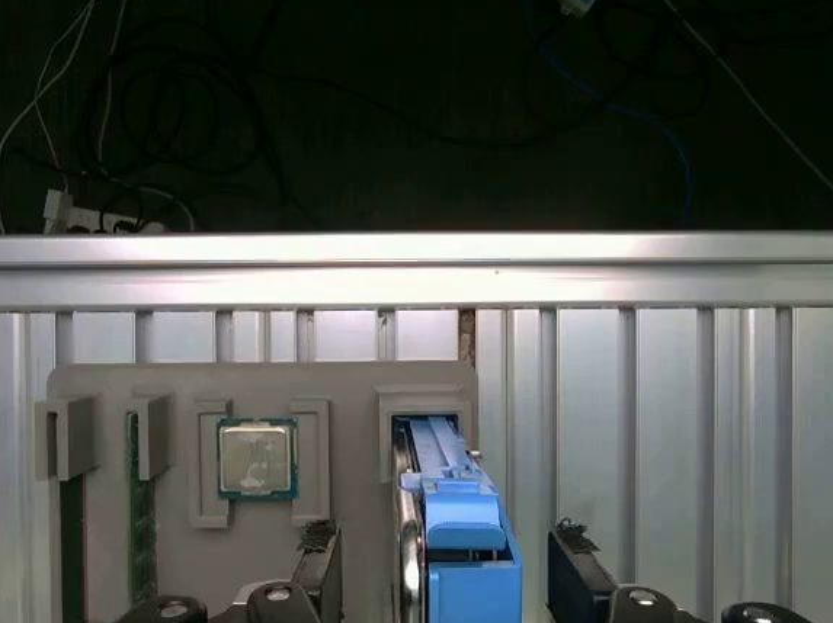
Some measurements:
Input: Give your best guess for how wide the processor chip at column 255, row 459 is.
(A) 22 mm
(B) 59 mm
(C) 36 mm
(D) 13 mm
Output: C
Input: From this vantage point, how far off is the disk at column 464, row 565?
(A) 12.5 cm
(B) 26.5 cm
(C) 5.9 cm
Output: A
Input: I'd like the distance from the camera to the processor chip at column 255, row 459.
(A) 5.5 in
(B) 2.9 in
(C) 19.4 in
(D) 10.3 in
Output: D
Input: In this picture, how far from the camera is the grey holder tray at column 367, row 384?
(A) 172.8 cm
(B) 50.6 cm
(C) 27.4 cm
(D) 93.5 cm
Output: C
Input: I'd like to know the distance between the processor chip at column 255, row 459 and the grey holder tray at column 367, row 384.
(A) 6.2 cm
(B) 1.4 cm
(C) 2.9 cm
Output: A
